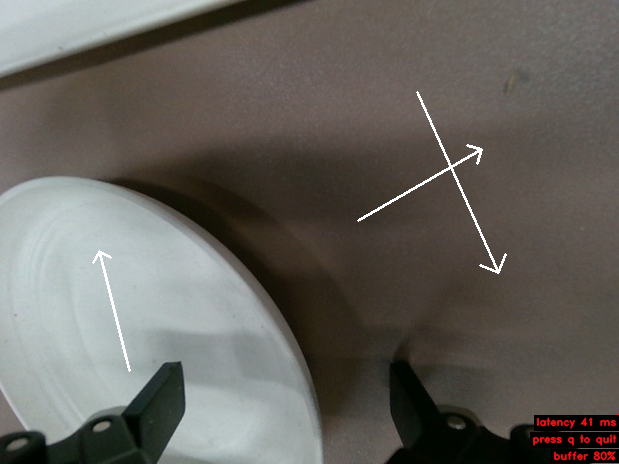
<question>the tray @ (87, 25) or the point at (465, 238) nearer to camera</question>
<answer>the point at (465, 238)</answer>
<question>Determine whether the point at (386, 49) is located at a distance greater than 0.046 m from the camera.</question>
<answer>yes</answer>
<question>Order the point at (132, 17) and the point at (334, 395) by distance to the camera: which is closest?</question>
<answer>the point at (132, 17)</answer>
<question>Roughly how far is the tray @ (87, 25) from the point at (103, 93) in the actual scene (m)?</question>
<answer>about 0.025 m</answer>
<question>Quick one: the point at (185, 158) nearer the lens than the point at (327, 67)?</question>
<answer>no</answer>
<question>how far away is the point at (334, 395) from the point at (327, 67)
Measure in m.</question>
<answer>about 0.129 m</answer>
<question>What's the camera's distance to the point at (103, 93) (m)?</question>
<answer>about 0.156 m</answer>
